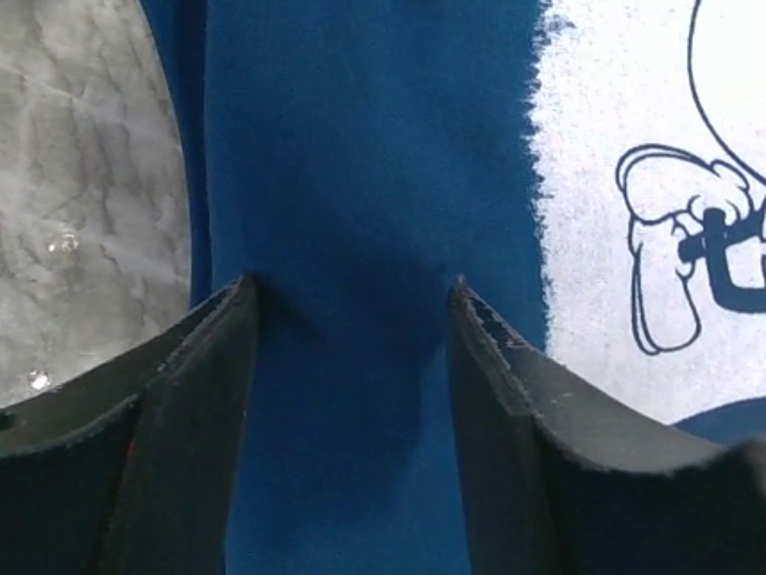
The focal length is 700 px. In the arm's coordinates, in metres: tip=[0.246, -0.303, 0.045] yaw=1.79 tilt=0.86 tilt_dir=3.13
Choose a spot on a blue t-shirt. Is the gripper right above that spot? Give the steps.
Blue t-shirt: at (650, 110)
Where the gripper would land: (348, 299)
Offset right in the picture ≈ 0.071 m
Offset up in the picture ≈ 0.043 m
Picture right, in the arm's axes = (cos(yaw), sin(yaw)) = (cos(1.79), sin(1.79)) = (-0.217, 0.976)
Picture up, in the arm's axes = (-sin(yaw), cos(yaw)) = (-0.976, -0.217)
Move = offset right × picture right + offset up × picture up = 0.071 × (-0.217, 0.976) + 0.043 × (-0.976, -0.217) = (-0.057, 0.060) m
Goal = tip + move = (0.246, -0.303) + (-0.057, 0.060) = (0.189, -0.243) m
Length of the move = √((-0.057)² + 0.060²) = 0.083 m
Lined up (within 0.02 m)? 0.083 ≥ 0.02, so no
